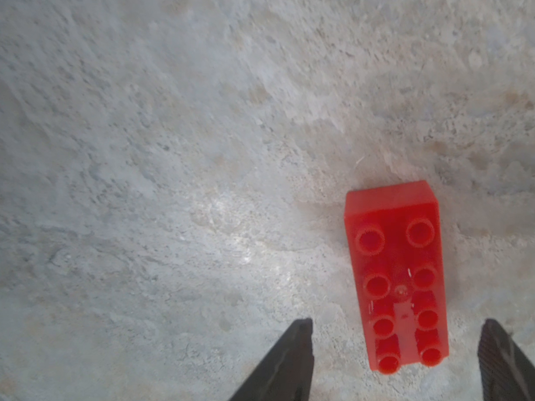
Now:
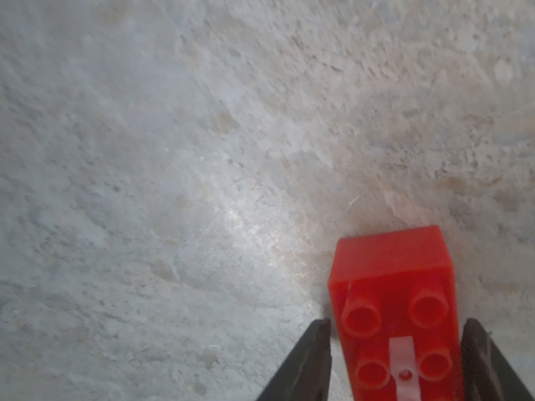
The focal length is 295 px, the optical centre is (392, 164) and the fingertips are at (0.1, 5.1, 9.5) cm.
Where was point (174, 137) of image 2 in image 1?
[218, 106]
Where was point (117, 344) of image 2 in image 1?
[156, 285]
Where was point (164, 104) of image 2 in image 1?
[212, 79]
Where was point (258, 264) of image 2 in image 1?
[281, 212]
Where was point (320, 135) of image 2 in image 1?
[335, 106]
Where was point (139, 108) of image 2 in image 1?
[191, 81]
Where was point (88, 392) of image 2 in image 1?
[126, 330]
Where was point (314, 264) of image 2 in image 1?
[326, 213]
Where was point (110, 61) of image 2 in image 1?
[170, 43]
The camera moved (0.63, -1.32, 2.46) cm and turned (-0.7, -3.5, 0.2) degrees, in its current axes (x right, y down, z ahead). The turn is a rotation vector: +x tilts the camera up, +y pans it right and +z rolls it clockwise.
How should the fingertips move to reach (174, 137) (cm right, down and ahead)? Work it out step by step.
In image 1: (218, 106)
Lens distortion: small
Corrected for the turn = (218, 106) rotated by (0.7, 3.5, -0.2) degrees = (241, 105)
Disparity in x = 241 - 174 = 67 px
Pixels from centre = 241 - 392 = -151 px
Depth = (focal length · move right - pixels from centre · move ahead) / disparity = (295 · 0.63 - (-151) · 2.46) / 67 = (185.85 - (-371.46)) / 67 = 557.31 / 67 = 8.3 cm
Right of the camera = (x - centre x) · depth / focal length = (174 - 392) · 8.3 / 295 = -6.1 cm
Down from the camera = (y - centre y) · depth / focal length = (137 - 164) · 8.3 / 295 = -0.8 cm
Offset = (right, down, depth) - fingertips = (-6.1, -0.8, 8.3) - (0.1, 5.1, 9.5) = (-6.2, -5.9, -1.2) cm
Between the fingers? no
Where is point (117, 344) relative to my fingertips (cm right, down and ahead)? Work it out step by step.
In image 1: (156, 285)
Lens distortion: small
Corrected for the turn = (156, 285) rotated by (0.7, 3.5, -0.2) degrees = (186, 276)
Disparity in x = 186 - 117 = 69 px
Pixels from centre = 186 - 392 = -206 px
Depth = (focal length · move right - pixels from centre · move ahead) / disparity = (295 · 0.63 - (-206) · 2.46) / 69 = (185.85 - (-506.76)) / 69 = 692.61 / 69 = 10.0 cm
Right of the camera ≈ -9.4 cm
Down from the camera ≈ 5.7 cm
Offset = (right, down, depth) - fingertips = (-9.4, 5.7, 10.0) - (0.1, 5.1, 9.5) = (-9.5, 0.6, 0.5) cm
Between the fingers? no
